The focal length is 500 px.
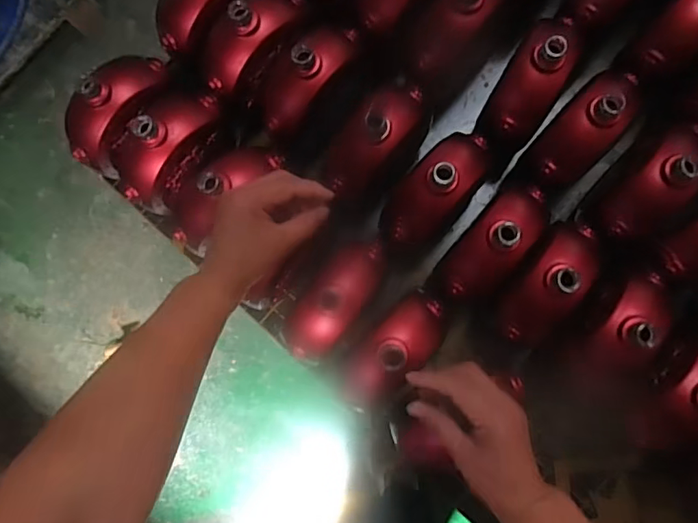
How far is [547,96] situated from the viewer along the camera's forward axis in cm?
48.5

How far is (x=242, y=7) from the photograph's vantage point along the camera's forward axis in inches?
18.90

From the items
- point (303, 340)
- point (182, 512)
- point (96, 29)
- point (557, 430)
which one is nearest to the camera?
point (303, 340)

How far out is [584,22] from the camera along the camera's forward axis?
1.696 ft

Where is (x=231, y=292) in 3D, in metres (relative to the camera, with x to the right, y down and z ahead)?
(-0.097, 0.026, 0.411)

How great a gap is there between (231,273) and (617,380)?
376mm

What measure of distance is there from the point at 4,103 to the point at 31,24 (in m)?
0.238

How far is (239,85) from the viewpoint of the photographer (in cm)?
53.5

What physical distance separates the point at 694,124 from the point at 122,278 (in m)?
1.080

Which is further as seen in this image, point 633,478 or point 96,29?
point 96,29

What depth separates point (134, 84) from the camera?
1.714 ft

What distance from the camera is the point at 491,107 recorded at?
510 millimetres

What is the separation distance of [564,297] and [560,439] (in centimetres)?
20.3

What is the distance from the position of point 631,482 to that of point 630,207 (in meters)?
0.301

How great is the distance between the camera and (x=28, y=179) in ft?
3.843

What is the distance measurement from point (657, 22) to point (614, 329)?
31.5 cm

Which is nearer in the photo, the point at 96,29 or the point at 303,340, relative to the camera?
the point at 303,340

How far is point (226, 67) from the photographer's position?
0.526 m

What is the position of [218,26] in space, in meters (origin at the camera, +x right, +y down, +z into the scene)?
(-0.136, -0.246, 0.522)

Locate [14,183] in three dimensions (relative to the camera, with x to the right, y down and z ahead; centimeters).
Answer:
(-78.5, -18.4, 117.2)

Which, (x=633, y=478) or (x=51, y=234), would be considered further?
(x=51, y=234)

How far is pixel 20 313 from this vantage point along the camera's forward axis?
112.7 cm

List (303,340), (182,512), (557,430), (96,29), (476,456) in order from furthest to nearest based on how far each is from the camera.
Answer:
(96,29) > (182,512) > (557,430) > (303,340) > (476,456)
